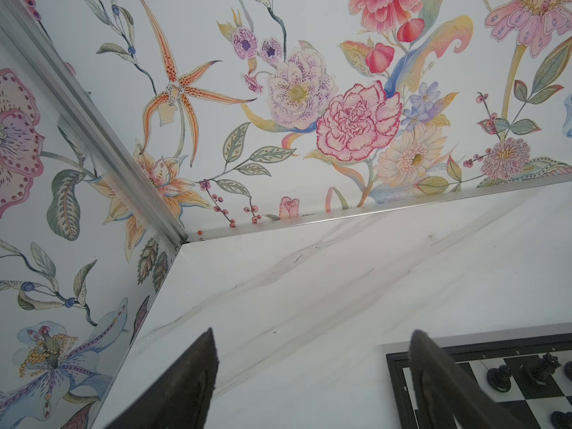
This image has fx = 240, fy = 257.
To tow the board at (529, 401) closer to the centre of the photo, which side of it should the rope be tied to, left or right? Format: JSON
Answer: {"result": "left"}
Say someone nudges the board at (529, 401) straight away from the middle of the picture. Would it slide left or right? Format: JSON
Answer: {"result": "right"}
